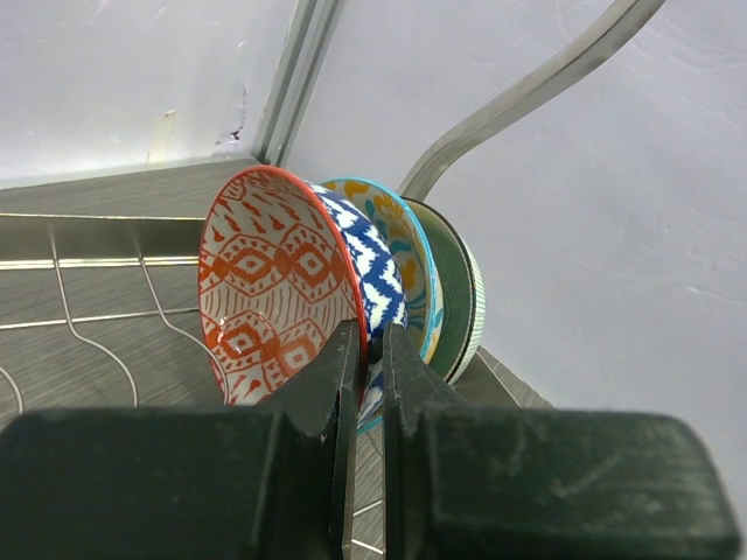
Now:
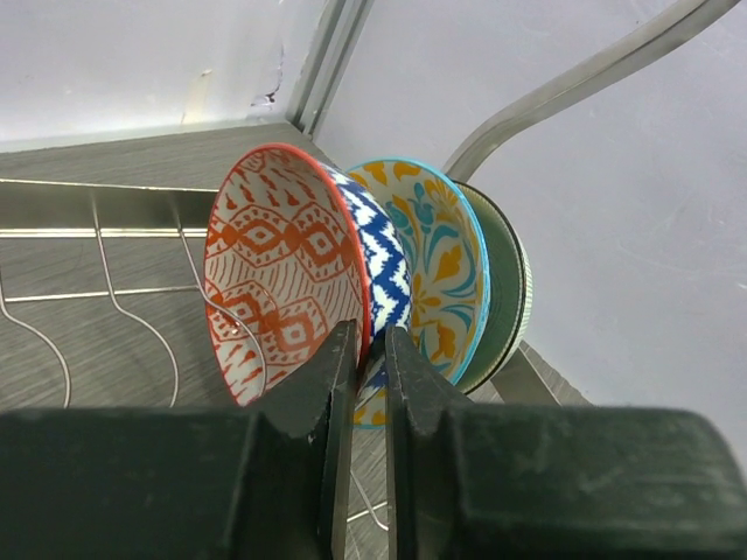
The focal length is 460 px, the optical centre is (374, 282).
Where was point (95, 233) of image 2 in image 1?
[53, 264]
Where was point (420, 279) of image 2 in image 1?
hidden
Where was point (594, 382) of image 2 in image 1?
[566, 394]
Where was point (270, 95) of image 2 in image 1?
[234, 133]
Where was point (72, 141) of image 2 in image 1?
[35, 182]
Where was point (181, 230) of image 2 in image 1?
[142, 258]
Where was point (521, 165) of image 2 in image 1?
[478, 187]
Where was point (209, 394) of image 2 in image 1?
hidden
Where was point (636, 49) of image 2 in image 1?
[561, 70]
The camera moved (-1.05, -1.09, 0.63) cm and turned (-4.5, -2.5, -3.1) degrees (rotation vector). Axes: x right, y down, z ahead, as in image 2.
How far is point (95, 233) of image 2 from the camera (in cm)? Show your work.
In image 1: (53, 264)
Lens distortion: small
Without the rotation = (53, 264) rotated by (4.5, 2.5, 3.1) degrees = (82, 212)
Shift in y = 212 - 233 = -21 px
Pixels from centre = 212 - 282 = -70 px
Depth = (focal length * move down - pixels from centre * move ahead) / shift = (460 * (-1.09) - (-70) * 0.63) / (-21) = (-501.4 - (-44.1)) / (-21) = -457.3 / (-21) = 21.8 cm
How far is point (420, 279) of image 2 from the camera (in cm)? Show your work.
In image 1: hidden, so can't triangulate
Estimated depth ~ 23.7 cm
